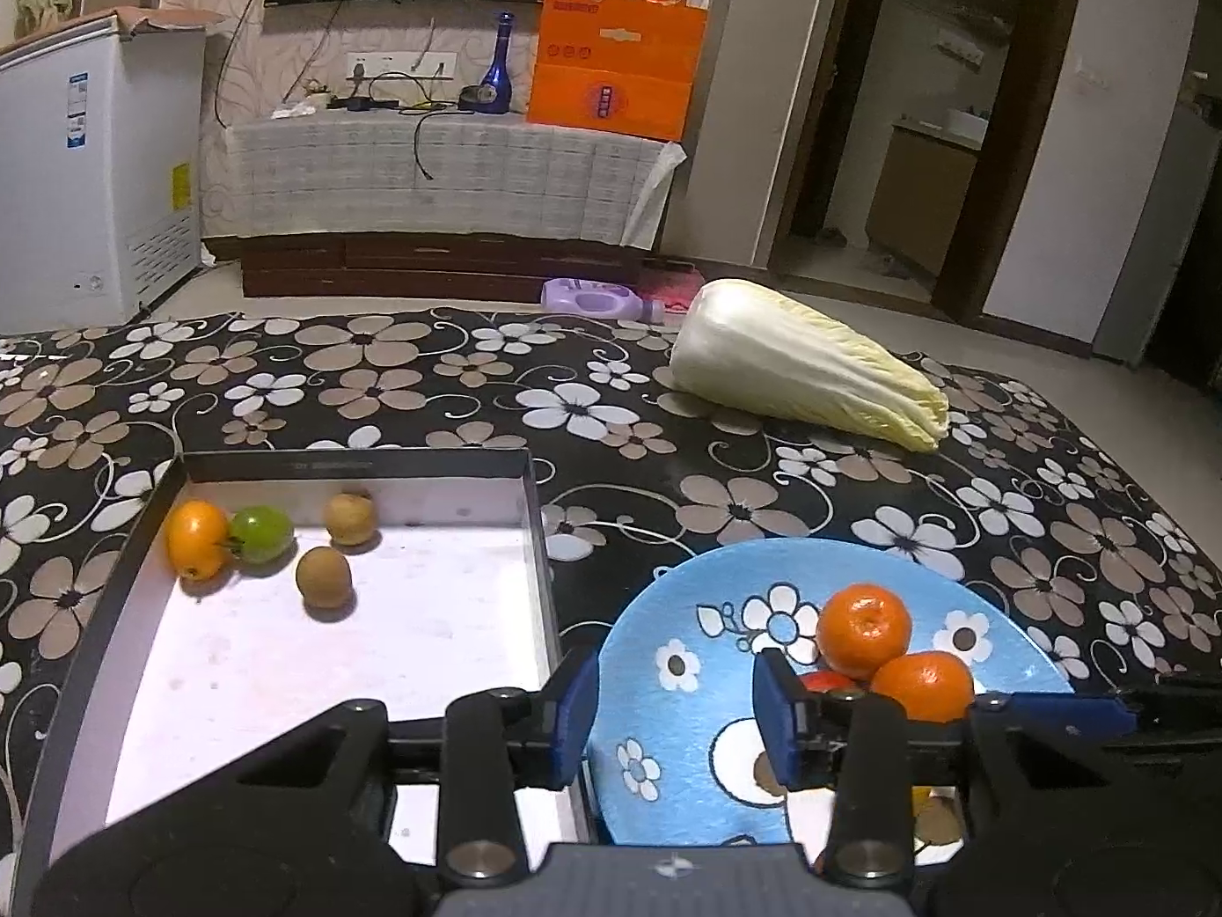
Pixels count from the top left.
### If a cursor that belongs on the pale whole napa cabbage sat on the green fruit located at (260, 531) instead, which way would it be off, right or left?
left

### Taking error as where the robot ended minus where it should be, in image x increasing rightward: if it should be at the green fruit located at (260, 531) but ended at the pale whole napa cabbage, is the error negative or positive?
positive

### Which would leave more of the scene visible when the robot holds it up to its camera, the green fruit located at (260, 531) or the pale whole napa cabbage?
the green fruit

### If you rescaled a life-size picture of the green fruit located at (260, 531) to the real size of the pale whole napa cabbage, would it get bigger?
yes

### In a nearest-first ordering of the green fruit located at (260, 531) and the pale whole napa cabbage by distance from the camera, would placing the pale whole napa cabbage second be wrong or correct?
correct

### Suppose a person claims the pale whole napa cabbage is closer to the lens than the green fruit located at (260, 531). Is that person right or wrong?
wrong

